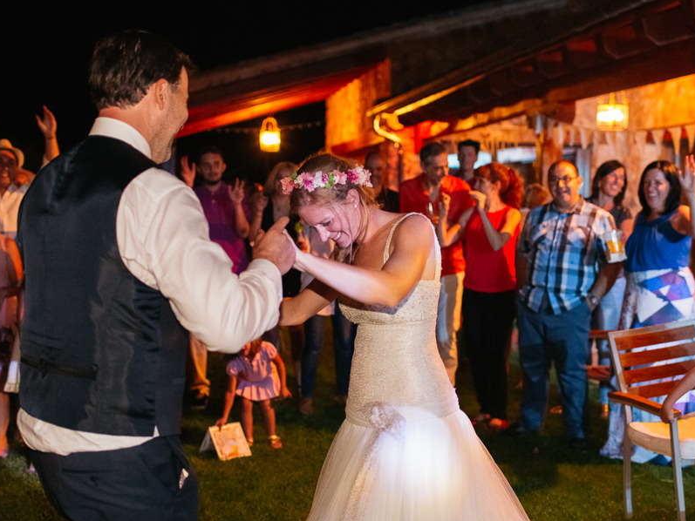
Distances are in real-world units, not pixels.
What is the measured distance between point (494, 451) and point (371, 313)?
9.66ft

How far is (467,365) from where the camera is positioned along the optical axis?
27.6ft

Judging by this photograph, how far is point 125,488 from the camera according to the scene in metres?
1.88

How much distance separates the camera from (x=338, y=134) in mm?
14031

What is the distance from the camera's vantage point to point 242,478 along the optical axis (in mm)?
4962

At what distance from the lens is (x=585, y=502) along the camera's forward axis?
4.42 metres

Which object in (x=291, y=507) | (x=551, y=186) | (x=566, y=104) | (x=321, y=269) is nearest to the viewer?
(x=321, y=269)

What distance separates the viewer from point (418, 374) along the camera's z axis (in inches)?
111

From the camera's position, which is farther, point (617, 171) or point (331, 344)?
point (331, 344)

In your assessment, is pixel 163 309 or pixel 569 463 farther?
pixel 569 463

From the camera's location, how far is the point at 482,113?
945 centimetres

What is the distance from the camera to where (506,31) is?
11.4 m

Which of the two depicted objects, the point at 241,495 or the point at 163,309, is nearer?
the point at 163,309

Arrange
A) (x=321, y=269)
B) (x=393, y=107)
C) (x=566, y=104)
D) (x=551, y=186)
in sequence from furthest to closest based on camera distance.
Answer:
(x=393, y=107), (x=566, y=104), (x=551, y=186), (x=321, y=269)

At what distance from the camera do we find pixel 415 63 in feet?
35.7

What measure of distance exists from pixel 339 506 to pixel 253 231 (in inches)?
187

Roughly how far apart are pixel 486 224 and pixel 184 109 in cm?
418

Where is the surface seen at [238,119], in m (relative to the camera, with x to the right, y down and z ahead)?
(-1.58, -2.05, 11.48)

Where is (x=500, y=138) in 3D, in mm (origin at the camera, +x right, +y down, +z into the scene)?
(2548, -2044, 12932)

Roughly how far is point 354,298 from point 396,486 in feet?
2.40

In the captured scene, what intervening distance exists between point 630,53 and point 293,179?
14.9 feet

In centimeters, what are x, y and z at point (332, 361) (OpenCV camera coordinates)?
(-17, 119, 917)

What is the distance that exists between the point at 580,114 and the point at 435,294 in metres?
9.13
